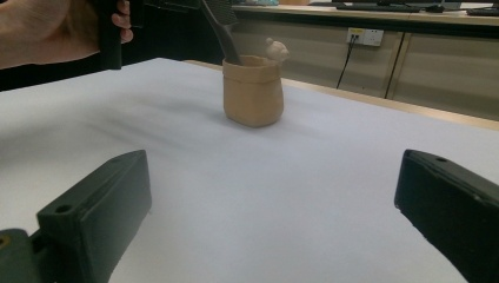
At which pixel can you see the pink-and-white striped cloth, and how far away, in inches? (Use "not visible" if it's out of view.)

not visible

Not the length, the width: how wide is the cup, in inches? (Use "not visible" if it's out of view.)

About 3.0 inches.

